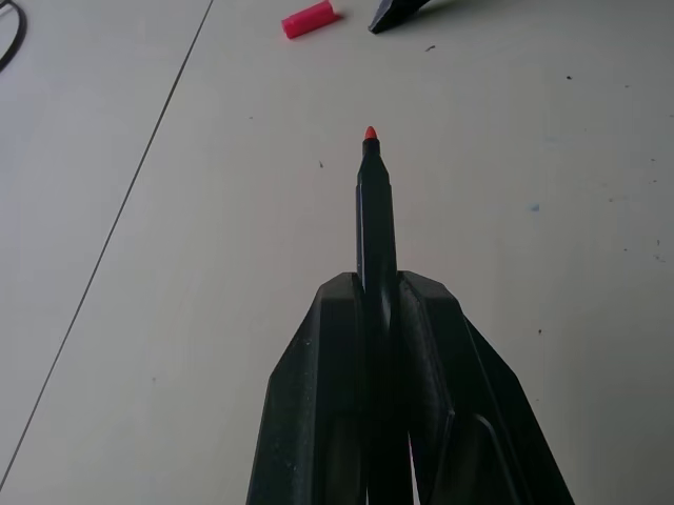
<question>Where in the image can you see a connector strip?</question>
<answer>The camera can't see the connector strip from here.</answer>
